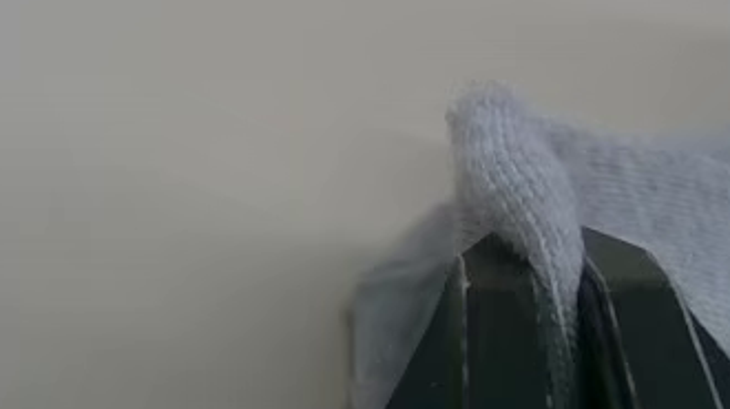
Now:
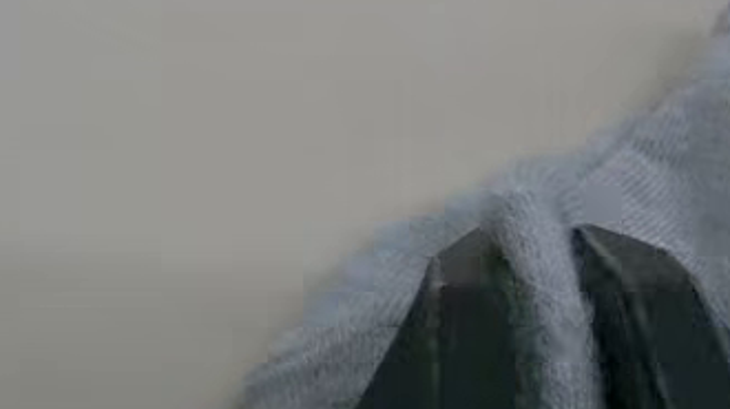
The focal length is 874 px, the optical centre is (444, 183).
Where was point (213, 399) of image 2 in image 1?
[331, 282]
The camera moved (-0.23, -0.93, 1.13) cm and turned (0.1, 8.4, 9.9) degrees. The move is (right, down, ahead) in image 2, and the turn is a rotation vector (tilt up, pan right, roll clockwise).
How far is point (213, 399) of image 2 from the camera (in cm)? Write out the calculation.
In image 1: (331, 282)
Lens distortion: small
With the camera's turn undone = (331, 282) rotated by (-0.1, -8.4, -9.9) degrees = (218, 316)
Parallax in y = 316 − 399 = -83 px
Pixels from centre = 316 − 183 = 133 px
Depth = (focal length × move down − pixels from centre × move ahead) / parallax = (874 × (-0.93) − 133 × 1.13) / (-83) = (-812.82 − 150.29) / (-83) = -963.11 / (-83) = 11.6 cm
